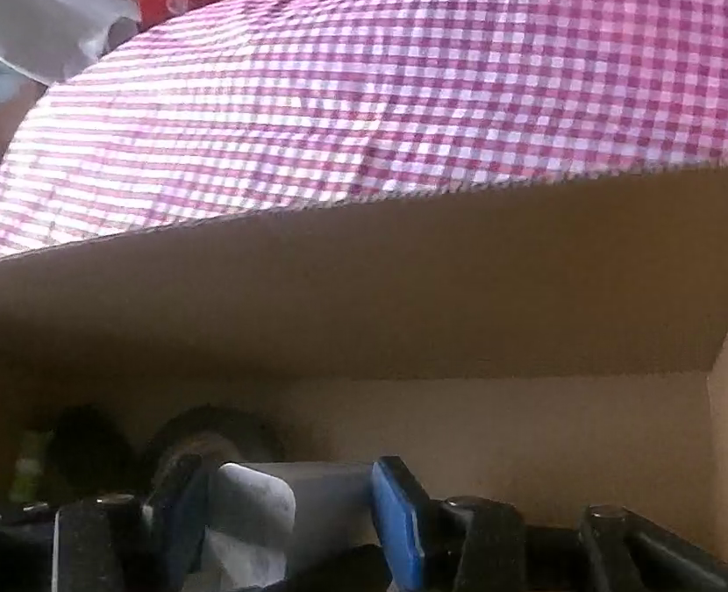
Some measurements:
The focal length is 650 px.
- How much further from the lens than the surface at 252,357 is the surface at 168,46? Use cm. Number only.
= 14.4
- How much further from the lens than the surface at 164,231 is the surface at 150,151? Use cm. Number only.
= 18.5
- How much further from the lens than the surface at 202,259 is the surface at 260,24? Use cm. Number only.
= 16.5
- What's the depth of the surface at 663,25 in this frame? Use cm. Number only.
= 21.4
